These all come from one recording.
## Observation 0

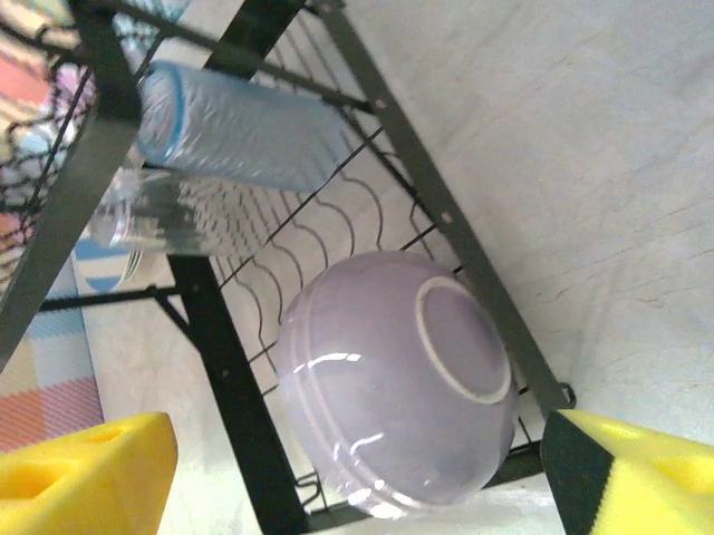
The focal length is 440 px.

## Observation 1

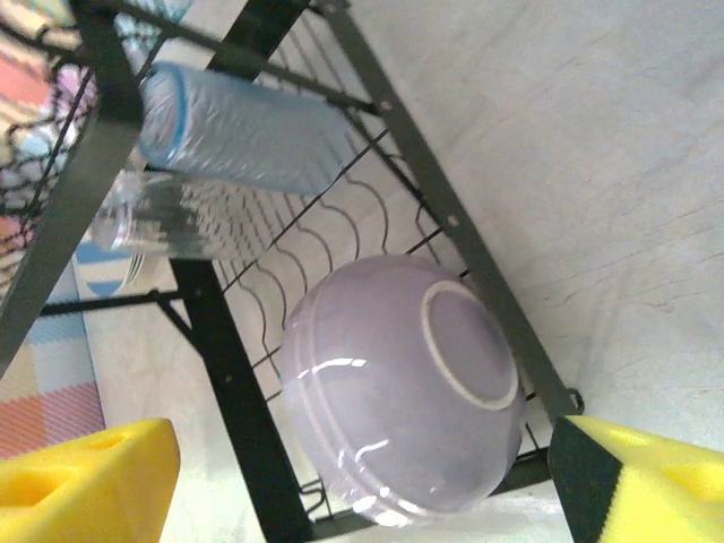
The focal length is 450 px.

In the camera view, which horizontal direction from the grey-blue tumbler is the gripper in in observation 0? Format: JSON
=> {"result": "right"}
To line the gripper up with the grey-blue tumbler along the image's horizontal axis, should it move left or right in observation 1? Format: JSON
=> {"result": "left"}
